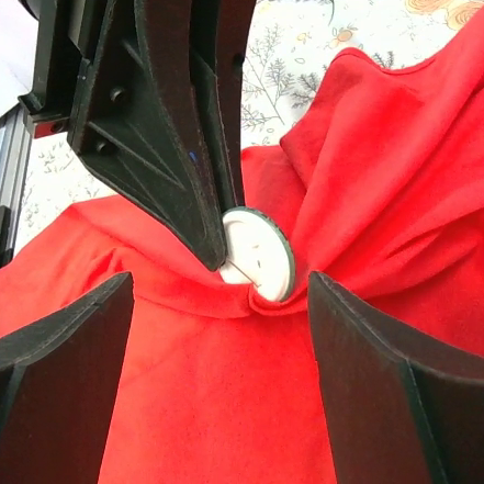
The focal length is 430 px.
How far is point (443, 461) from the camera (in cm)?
6.2
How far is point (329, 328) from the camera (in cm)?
11.8
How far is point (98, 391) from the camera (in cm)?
10.9
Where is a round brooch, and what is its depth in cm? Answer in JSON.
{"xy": [259, 254], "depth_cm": 16.8}
